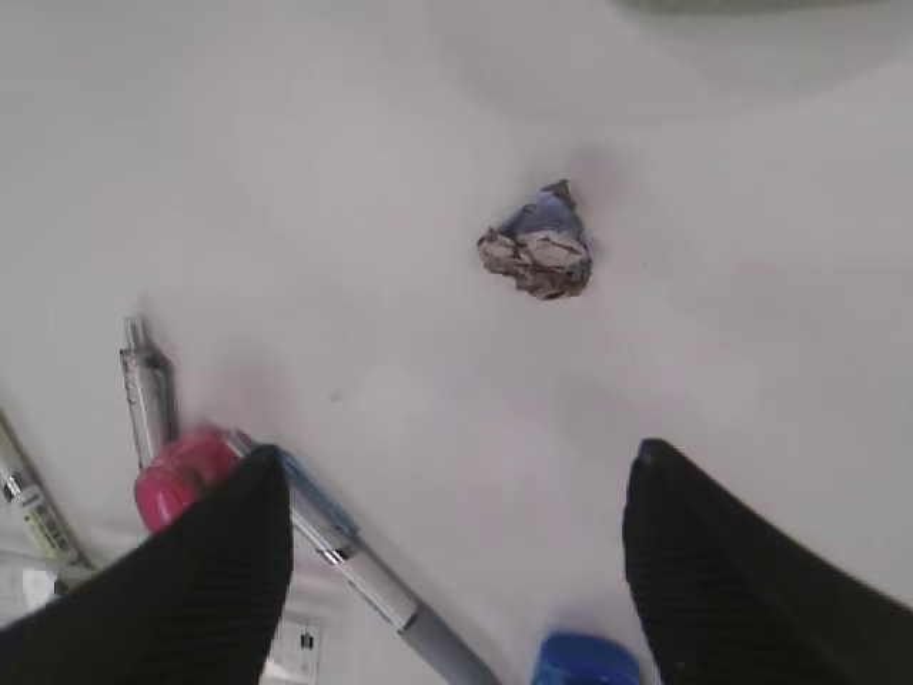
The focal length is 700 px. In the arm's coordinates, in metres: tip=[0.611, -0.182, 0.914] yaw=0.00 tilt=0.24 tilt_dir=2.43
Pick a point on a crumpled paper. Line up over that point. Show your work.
Crumpled paper: pixel (538, 247)
Spot straight below the gripper: (513, 295)
Gap right in the image ≈ 0.009 m
Gap up in the image ≈ 0.020 m
Image right, in the arm's axes = (cos(yaw), sin(yaw)) = (cos(0.00), sin(0.00)) = (1.000, 0.000)
Image up, in the arm's axes = (-sin(yaw), cos(yaw)) = (0.000, 1.000)
Move = gap right × image right + gap up × image up = 0.009 × (1.000, 0.000) + 0.020 × (0.000, 1.000) = (0.009, 0.020) m
Target = tip + move = (0.611, -0.182) + (0.009, 0.020) = (0.620, -0.162) m
Length of the move = √(0.009² + 0.020²) = 0.022 m
Lined up to begin with (within 0.02 m)? 0.022 ≥ 0.02, so no
